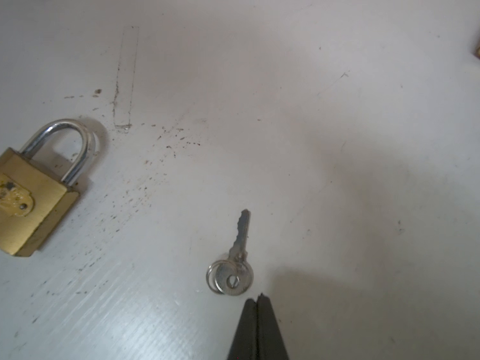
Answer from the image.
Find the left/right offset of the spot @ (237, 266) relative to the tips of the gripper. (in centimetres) Just about 0.9 centimetres to the left.
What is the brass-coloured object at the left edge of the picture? It is a padlock with a silver-coloured metal shackle.
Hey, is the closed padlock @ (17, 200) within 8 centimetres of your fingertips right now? Nope.
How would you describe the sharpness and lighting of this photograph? The image is somewhat soft and dimly lit, with muted tones.
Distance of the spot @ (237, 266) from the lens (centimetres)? About 12.0 centimetres from the camera.
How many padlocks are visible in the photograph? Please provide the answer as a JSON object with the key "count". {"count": 1}
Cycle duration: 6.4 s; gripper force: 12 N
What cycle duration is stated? 6.4 s
